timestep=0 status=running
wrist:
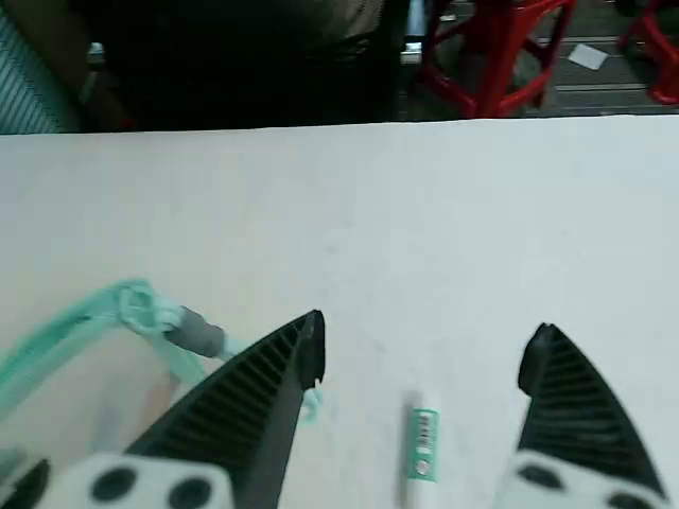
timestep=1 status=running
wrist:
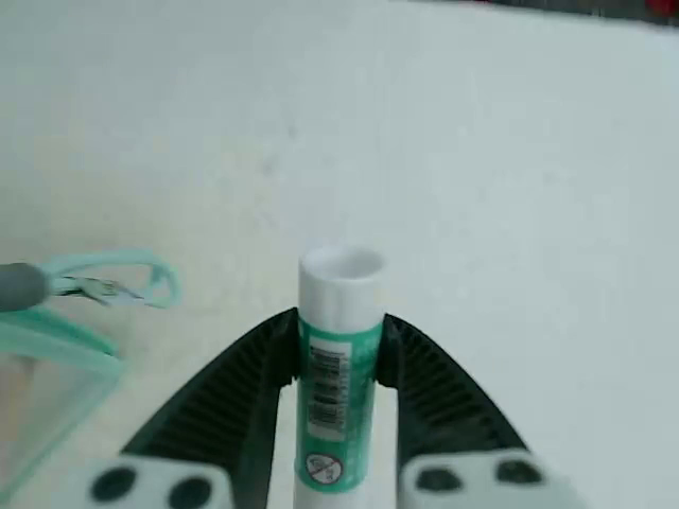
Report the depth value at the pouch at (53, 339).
29.3 centimetres
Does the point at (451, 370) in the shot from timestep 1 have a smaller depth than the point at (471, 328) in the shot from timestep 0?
yep
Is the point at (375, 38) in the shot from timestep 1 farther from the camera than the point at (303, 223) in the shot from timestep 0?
nope
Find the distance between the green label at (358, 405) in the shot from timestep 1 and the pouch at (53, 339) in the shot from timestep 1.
24.4 centimetres
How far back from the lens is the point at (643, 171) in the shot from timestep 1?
38.3 centimetres
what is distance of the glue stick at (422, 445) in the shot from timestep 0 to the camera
34.3 centimetres
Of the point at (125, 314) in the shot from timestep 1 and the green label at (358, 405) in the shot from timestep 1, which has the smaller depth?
the green label at (358, 405) in the shot from timestep 1
